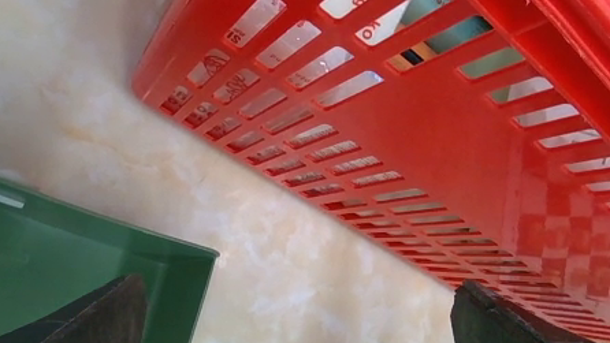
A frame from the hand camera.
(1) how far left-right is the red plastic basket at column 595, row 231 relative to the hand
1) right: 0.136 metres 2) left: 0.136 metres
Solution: 1) right: 0.136 metres
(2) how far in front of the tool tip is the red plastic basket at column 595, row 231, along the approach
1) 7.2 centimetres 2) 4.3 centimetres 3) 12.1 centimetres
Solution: 1) 7.2 centimetres
